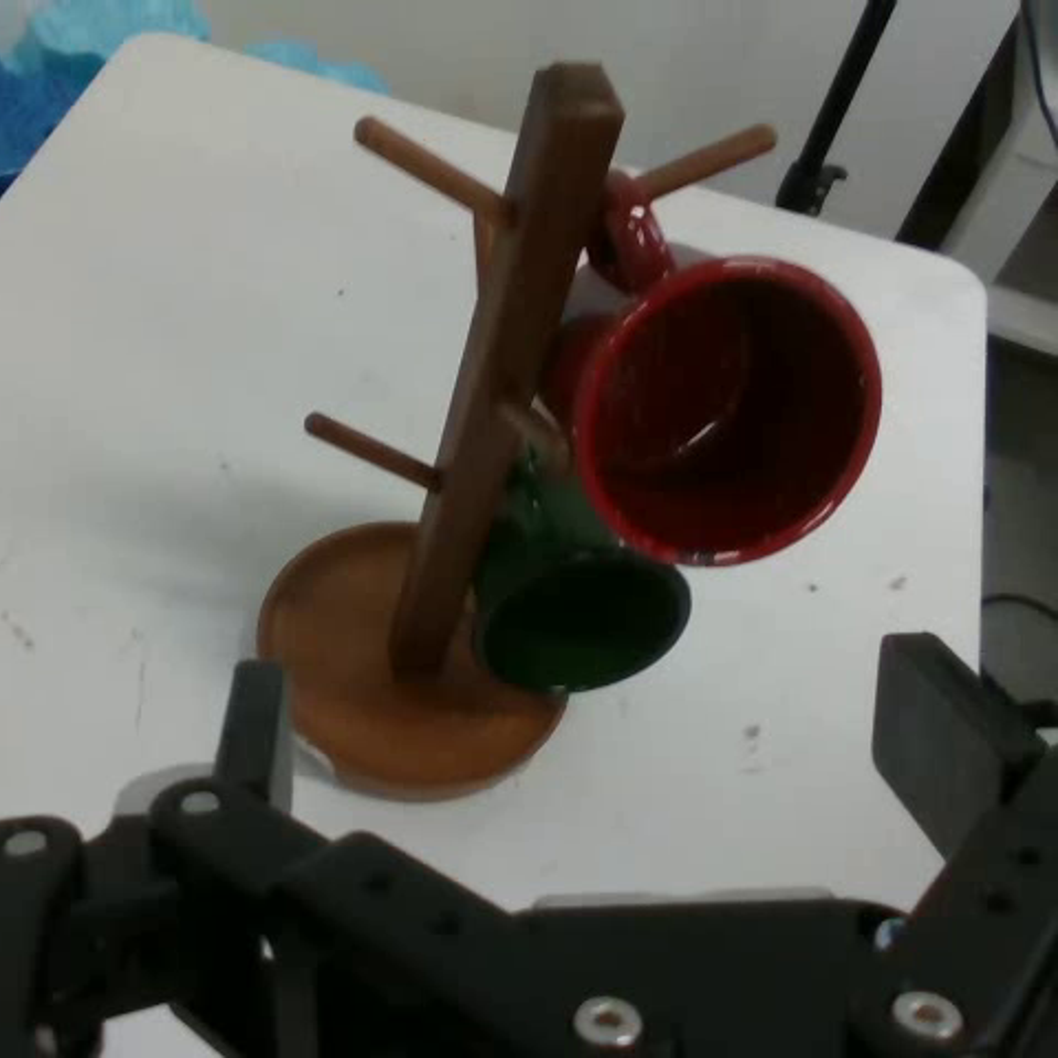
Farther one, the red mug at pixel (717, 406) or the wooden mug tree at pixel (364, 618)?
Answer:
wooden mug tree
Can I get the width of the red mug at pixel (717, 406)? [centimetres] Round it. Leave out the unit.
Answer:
10
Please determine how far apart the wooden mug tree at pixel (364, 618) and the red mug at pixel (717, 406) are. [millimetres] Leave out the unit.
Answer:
199
